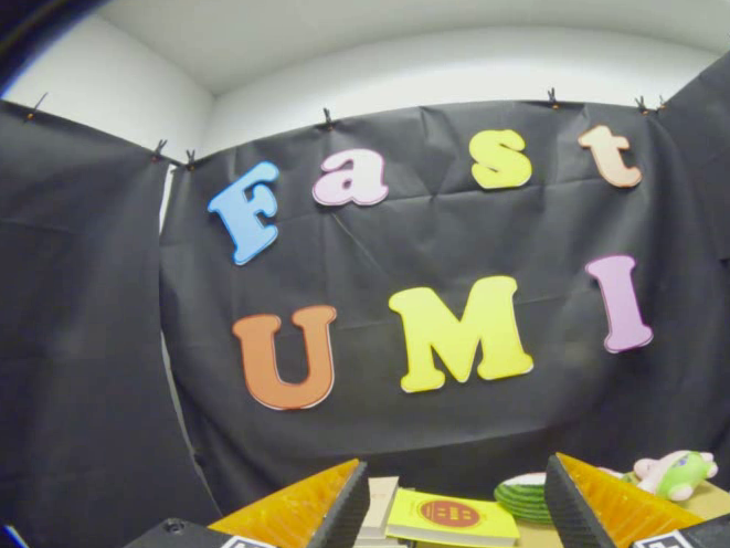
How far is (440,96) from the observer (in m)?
1.261

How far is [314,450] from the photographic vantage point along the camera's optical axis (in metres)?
0.930

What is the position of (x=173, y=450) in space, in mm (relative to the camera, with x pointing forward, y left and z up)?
(915, 658, -584)

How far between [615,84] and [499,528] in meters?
1.822

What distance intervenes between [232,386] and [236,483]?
0.377 m

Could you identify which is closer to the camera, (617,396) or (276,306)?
(617,396)

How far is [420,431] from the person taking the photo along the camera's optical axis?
2.907 feet

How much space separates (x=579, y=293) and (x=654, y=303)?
0.818 ft

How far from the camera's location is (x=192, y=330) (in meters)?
1.140

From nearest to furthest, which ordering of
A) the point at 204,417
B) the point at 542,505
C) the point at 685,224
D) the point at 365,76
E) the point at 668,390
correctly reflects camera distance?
the point at 542,505
the point at 668,390
the point at 685,224
the point at 204,417
the point at 365,76

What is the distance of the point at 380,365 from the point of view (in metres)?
0.988

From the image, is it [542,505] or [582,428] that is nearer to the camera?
[542,505]

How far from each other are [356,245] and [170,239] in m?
0.777

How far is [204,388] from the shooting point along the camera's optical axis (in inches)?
41.76

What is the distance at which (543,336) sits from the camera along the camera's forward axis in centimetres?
89.6

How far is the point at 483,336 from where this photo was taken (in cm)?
94.4

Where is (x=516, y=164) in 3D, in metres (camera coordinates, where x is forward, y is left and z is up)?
(1.072, -0.467, 0.433)

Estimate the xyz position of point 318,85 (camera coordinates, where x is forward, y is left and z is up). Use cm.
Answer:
(151.1, 28.1, 103.3)

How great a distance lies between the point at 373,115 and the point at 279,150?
1.262ft

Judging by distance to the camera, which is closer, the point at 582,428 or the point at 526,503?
the point at 526,503

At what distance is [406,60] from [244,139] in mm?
831

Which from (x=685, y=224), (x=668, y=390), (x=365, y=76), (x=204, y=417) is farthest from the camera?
(x=365, y=76)

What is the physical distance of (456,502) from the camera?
0.630 metres
